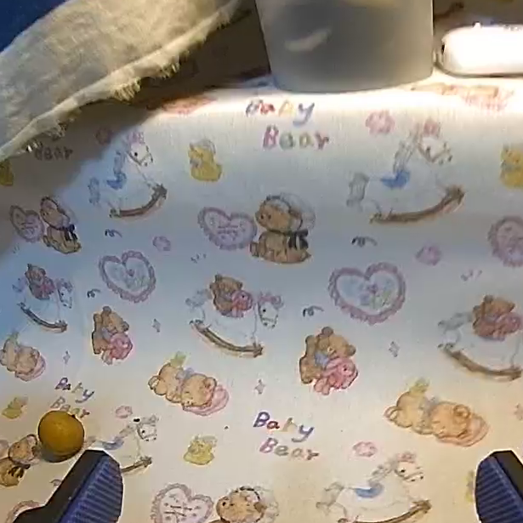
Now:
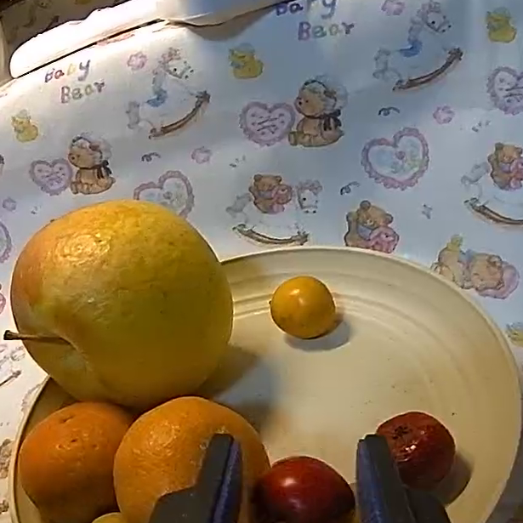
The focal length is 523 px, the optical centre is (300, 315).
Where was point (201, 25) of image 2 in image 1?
out of view
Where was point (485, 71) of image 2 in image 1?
out of view
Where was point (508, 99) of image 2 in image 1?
out of view
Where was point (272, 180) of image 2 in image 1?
out of view
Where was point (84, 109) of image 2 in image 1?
out of view
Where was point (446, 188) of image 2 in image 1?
out of view
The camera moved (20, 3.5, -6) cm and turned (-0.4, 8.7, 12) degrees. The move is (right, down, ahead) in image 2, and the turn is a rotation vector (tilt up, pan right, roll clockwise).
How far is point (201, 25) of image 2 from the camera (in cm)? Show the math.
Match in image 1: out of view, so can't triangulate
Estimated depth ~ 22.9 cm
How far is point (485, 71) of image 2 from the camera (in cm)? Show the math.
Match in image 1: out of view, so can't triangulate
Estimated depth ~ 23.6 cm
